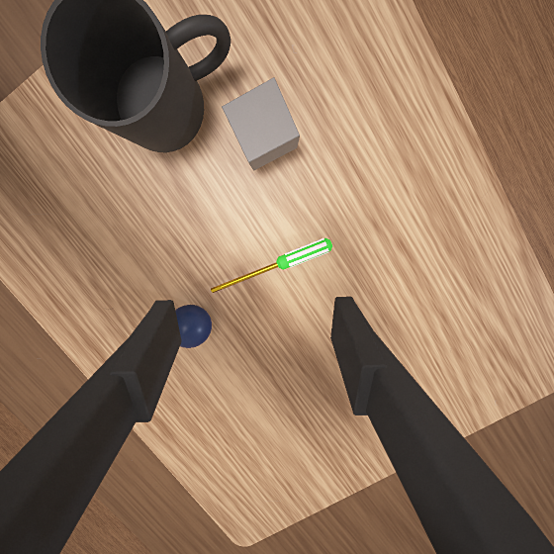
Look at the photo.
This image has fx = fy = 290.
Moving straight along its axis, the tool tip reaches the level of the ball after 90 millimetres.
The cube sits 149 millimetres from the gripper's fingertips.
To be level with the screwdriver, the gripper must still advance 123 millimetres.
The gripper's vertical error to the ball, expressed in its own frame, is 72 millimetres down.
Of the spot at x=97, y=224 and the spot at x=347, y=256, the one with less distance to the fingertips is the spot at x=347, y=256.
In the end effector's own frame, reaching the mug takes a move of 107 millimetres to the left, 122 millimetres up and 180 millimetres forward.
